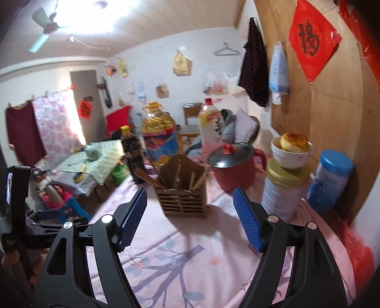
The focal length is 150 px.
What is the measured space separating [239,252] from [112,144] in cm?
201.4

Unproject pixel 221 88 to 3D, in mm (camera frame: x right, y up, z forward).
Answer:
(521, 1063, 2252)

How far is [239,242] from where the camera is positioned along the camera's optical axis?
325mm

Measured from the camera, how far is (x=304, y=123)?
1.900 ft

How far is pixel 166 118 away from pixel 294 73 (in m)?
0.74

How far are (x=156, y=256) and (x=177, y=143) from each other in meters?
0.49

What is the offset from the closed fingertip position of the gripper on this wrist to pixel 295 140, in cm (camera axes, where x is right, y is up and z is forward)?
(24.2, 6.3, 14.4)

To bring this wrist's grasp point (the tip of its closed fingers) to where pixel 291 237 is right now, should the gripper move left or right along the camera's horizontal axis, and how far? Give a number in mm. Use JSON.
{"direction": "right", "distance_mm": 65}

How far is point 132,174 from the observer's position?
630mm

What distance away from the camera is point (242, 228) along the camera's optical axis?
1.194 feet

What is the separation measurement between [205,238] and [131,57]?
3.10 metres

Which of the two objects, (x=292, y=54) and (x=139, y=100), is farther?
(x=139, y=100)

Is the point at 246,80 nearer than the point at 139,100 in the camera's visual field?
Yes

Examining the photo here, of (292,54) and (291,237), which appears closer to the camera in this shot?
(291,237)

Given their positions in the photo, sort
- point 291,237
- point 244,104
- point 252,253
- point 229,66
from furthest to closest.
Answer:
point 244,104
point 229,66
point 252,253
point 291,237

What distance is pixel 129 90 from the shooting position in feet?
8.53

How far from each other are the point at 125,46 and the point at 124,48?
0.10 m

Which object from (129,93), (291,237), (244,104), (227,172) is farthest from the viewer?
(129,93)

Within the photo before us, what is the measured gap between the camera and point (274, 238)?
2.50 inches

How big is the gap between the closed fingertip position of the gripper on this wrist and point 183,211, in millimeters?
338

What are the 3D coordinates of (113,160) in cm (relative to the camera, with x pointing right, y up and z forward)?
(-103.9, -11.5, 178.7)

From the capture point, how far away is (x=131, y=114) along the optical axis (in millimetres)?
2823

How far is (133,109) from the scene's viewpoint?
2769 millimetres

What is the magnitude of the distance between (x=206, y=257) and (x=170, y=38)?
2913mm

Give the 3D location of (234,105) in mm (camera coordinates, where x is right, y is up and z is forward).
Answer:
(768, 815, 2391)

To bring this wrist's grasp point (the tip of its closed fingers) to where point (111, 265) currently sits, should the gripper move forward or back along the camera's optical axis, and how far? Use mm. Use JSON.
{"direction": "back", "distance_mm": 82}

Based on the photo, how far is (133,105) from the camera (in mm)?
2730
